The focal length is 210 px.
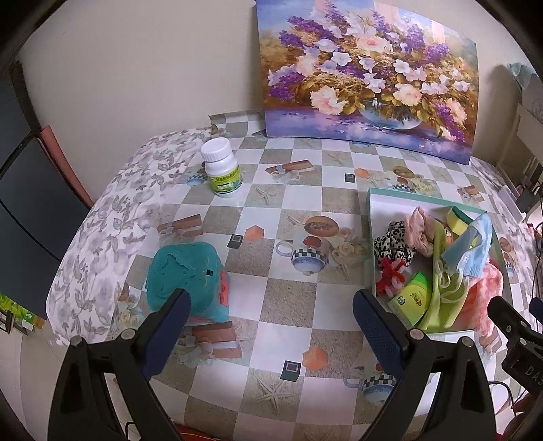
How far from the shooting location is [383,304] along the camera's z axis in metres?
0.231

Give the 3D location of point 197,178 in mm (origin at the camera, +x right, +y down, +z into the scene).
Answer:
(-163, -121, 434)

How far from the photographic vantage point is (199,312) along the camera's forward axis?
0.186 metres

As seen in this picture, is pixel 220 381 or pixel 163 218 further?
pixel 163 218

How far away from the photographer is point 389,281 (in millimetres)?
221

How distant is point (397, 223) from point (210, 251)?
0.842 ft

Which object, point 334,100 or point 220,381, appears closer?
point 220,381

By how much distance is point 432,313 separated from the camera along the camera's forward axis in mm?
197

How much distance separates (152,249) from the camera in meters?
0.334

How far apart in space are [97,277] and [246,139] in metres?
0.488

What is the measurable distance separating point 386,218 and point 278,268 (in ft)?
0.643

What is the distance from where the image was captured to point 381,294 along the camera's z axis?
235 mm

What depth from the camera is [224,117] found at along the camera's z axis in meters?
0.525

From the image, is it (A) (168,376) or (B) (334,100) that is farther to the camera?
(B) (334,100)

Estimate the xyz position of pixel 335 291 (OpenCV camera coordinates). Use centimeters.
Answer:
(8.6, 7.7, 25.9)

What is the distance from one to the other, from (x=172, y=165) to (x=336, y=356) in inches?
21.67

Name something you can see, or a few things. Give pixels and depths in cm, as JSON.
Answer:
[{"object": "teal soft block", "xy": [187, 270], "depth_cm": 20.1}, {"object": "white pill bottle", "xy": [221, 173], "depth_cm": 33.2}]

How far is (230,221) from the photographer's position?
350 millimetres
